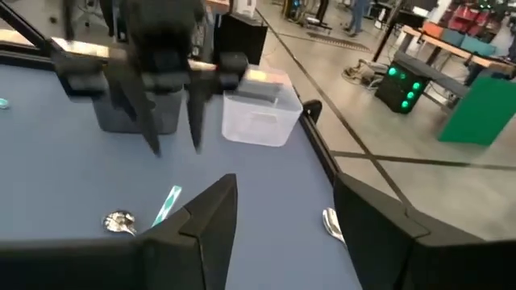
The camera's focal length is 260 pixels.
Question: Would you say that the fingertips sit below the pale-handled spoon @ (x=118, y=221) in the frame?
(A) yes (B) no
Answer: (B) no

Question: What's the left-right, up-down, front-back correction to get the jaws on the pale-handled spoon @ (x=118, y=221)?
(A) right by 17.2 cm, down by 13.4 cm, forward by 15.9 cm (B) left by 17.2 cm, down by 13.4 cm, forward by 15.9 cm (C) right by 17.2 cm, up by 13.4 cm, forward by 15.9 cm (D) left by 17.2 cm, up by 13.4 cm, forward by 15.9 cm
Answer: (B) left by 17.2 cm, down by 13.4 cm, forward by 15.9 cm

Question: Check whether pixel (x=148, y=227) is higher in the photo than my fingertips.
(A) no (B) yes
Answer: (A) no

